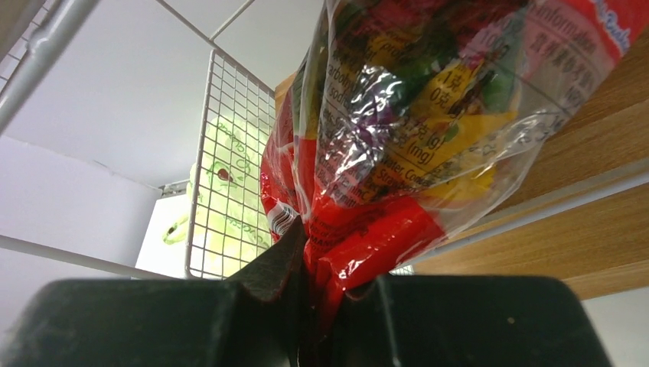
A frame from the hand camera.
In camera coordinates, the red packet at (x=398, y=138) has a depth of 7.9 cm.
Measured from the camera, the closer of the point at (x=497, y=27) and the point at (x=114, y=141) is the point at (x=497, y=27).
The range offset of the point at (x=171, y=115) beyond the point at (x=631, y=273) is 29.8 cm.
